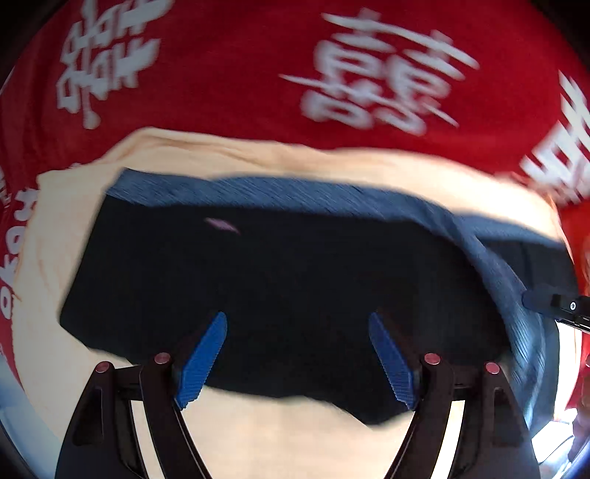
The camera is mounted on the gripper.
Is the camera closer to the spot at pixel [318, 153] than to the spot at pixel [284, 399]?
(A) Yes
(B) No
(B) No
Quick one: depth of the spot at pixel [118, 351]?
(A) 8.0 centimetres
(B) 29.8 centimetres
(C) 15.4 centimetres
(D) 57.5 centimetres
(C) 15.4 centimetres
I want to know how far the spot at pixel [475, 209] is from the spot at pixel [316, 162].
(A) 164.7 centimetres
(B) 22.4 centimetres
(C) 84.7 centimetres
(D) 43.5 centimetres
(B) 22.4 centimetres
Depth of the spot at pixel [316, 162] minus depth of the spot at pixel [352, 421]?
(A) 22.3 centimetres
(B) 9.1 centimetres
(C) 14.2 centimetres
(B) 9.1 centimetres
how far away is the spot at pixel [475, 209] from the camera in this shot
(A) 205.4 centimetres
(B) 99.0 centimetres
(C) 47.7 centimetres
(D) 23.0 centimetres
(D) 23.0 centimetres
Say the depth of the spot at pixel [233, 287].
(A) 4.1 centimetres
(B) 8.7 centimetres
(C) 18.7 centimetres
(C) 18.7 centimetres
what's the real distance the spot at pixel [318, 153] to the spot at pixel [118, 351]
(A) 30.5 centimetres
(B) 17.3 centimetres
(A) 30.5 centimetres
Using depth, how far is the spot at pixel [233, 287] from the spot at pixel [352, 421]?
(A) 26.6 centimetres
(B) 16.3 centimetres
(B) 16.3 centimetres
